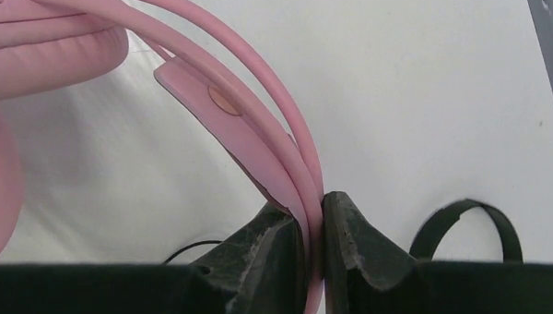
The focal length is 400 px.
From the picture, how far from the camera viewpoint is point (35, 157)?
0.887 feet

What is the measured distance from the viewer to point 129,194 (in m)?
0.29

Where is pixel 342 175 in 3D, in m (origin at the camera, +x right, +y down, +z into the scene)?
(0.060, 0.016, 0.354)

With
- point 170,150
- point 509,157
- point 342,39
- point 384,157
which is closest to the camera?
point 170,150

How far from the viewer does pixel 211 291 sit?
44 millimetres

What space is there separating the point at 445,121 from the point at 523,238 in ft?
0.67

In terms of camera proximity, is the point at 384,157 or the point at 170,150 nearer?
the point at 170,150

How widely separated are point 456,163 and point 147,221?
0.998ft

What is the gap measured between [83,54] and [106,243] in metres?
0.21

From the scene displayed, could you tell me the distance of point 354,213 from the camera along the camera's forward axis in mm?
113

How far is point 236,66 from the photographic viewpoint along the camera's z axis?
1.002 ft

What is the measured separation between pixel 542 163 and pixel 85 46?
1.677 feet

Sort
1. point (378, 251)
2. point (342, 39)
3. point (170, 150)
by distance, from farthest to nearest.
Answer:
point (342, 39), point (170, 150), point (378, 251)

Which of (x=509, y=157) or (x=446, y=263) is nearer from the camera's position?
(x=446, y=263)

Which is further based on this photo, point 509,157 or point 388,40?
point 509,157

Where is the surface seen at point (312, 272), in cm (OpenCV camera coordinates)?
(1.1, 3.4, 11.6)

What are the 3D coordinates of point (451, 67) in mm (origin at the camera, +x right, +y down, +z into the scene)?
(176, -90, 382)

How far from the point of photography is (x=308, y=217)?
11.5 cm

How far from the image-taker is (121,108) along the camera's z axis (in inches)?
11.15

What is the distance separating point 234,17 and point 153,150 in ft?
0.38

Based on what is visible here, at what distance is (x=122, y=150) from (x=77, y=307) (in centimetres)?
27.0

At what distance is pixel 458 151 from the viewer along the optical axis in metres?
0.40

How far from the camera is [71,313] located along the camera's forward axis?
33 millimetres
